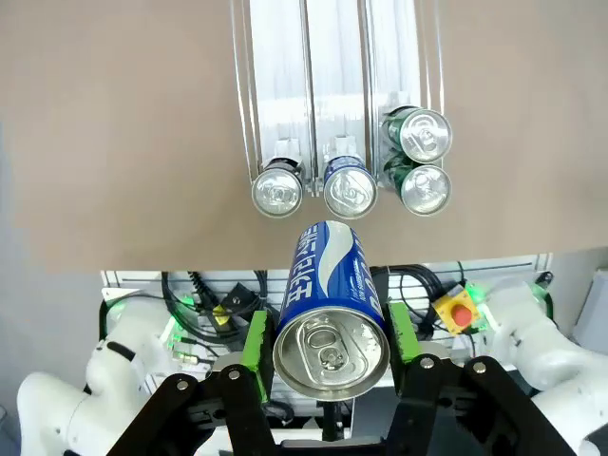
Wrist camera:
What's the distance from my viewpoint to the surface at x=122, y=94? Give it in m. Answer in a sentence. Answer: The z-distance from the camera to the surface at x=122, y=94 is 0.420 meters.
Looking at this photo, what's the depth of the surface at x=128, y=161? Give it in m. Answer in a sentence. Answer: The estimated depth of the surface at x=128, y=161 from the camera is 0.461 meters.
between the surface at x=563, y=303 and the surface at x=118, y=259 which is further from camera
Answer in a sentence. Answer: Of the surface at x=563, y=303 and the surface at x=118, y=259, the more distant from the viewpoint is the surface at x=563, y=303.
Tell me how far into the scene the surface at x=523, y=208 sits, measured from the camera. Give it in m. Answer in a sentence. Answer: The picture puts the surface at x=523, y=208 at a depth of 0.469 meters.
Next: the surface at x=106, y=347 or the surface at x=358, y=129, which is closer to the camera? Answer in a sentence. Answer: In the depth comparison of the surface at x=106, y=347 and the surface at x=358, y=129, the closer one is the surface at x=358, y=129.
